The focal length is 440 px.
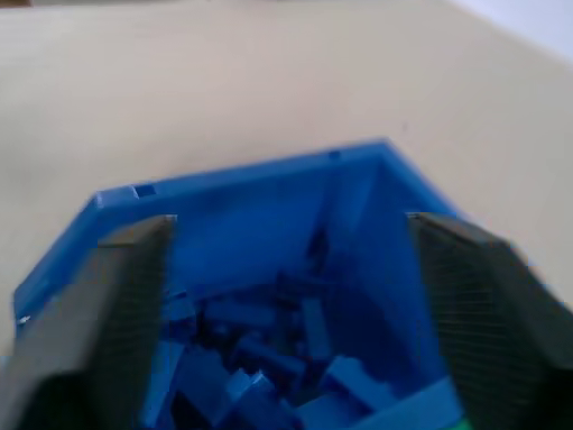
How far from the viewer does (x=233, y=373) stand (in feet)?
0.634

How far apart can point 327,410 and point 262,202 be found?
0.091 m

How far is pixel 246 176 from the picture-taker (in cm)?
19.2

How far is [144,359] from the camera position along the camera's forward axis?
0.078 meters

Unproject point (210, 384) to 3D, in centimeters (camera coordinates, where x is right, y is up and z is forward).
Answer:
(-3.1, -6.8, 18.1)

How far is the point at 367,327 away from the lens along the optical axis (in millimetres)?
230

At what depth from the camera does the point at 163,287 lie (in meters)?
0.093

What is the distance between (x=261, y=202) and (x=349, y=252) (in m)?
0.068

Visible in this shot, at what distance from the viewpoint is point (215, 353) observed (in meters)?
0.199

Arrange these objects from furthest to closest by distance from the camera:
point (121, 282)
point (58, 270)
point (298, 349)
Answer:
1. point (298, 349)
2. point (58, 270)
3. point (121, 282)

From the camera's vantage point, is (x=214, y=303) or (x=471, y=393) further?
(x=214, y=303)

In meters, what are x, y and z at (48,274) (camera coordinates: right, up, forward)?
(-0.090, -0.023, 0.166)

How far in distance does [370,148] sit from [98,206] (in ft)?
0.428

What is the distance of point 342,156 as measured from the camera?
0.214 metres

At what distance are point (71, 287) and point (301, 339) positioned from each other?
0.161 meters

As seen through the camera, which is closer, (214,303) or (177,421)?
(177,421)

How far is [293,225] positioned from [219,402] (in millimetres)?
86

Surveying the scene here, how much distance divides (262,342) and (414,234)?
5.00 inches

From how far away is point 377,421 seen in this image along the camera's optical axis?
0.425 feet

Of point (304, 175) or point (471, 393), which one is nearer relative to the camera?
point (471, 393)

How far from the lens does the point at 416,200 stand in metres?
0.205

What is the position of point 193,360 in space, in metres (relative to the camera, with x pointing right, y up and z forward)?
(-0.038, -0.060, 0.184)

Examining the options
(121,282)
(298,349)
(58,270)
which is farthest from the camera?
(298,349)
